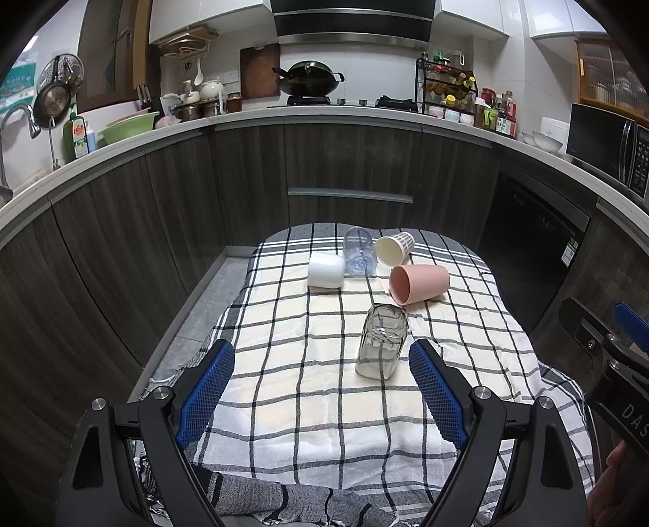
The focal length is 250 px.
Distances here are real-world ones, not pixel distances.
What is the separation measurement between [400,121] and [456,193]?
415 mm

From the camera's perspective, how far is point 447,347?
0.36 meters

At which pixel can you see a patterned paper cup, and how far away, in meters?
(394, 248), 0.505 meters

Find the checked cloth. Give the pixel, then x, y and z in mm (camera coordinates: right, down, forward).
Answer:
(308, 389), at (-19, 153, 312)

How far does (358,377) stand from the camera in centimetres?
32.8

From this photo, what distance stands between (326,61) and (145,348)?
172.5cm

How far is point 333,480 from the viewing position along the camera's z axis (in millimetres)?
228

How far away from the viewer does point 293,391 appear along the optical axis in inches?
12.19

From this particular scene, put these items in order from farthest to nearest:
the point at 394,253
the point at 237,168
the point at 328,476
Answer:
the point at 237,168
the point at 394,253
the point at 328,476

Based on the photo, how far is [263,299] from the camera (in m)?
0.45

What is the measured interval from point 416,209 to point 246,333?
97.3 centimetres

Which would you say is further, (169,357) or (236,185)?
(236,185)

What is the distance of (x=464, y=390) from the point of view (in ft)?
0.23

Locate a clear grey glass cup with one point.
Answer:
[382, 347]

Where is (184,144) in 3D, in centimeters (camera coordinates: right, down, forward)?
(-55.9, -53.3, 79.7)

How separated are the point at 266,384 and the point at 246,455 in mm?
109

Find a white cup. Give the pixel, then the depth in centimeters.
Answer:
(325,269), 44.4 centimeters

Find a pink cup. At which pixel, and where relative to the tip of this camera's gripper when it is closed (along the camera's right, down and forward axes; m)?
[420,283], offset (0.170, -0.020, 0.279)

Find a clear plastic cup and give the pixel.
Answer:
[359,256]

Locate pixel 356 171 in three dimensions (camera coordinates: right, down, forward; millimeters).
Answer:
(148, -451, 1009)

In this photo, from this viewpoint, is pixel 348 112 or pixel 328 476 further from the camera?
pixel 348 112

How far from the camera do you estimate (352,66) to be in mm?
1089

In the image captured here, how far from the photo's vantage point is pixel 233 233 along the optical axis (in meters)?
1.29
